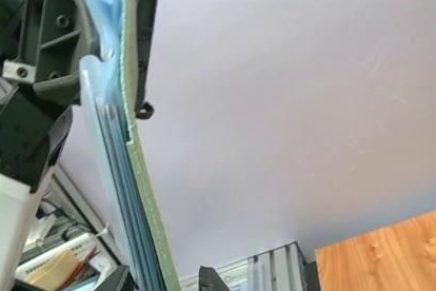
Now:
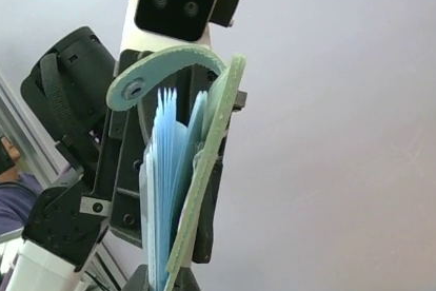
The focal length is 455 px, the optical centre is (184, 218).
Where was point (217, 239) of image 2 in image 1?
[181, 163]
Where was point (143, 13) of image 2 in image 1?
moved
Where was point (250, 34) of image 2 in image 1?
out of view
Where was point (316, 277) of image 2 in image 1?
[279, 197]
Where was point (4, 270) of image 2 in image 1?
out of view
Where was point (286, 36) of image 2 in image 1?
out of view
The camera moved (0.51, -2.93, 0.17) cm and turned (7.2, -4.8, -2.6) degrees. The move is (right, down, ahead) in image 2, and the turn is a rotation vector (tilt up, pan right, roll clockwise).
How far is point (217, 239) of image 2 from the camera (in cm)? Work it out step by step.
In image 1: (181, 163)
Lens distortion: small
Without the rotation = (181, 163) rotated by (-7.2, 4.8, 2.6) degrees = (220, 221)
Disparity in y = 221 - 239 = -18 px
Pixels from centre = 221 - 218 = 3 px
Depth = (focal length * move down - pixels from centre * move ahead) / disparity = (455 * (-2.93) - 3 * 0.17) / (-18) = (-1333.15 - 0.51) / (-18) = -1333.66 / (-18) = 74.1 cm
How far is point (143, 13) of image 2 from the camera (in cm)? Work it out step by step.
In image 1: it moved, so can't triangulate
Estimated depth ~ 25.4 cm
